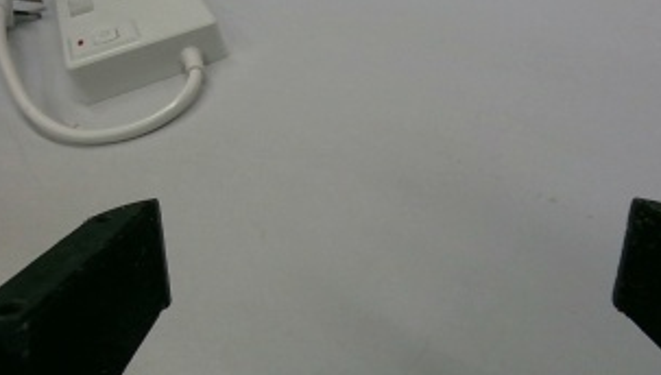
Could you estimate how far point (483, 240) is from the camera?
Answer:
The distance from the camera to point (483, 240) is 17.7 centimeters.
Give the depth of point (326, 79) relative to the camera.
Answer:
The camera sees point (326, 79) at a depth of 26.1 centimeters.
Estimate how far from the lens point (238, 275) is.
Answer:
From where the picture was taken, point (238, 275) is about 18.0 centimeters away.
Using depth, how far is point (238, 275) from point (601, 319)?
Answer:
The distance separating point (238, 275) and point (601, 319) is roughly 12.6 centimeters.
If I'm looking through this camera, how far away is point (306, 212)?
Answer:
Measured from the camera, point (306, 212) is 19.7 centimeters away.
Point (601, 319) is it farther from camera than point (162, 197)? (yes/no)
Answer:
no
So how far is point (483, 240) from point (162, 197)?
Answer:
Taking depth into account, point (483, 240) and point (162, 197) are 13.8 centimeters apart.
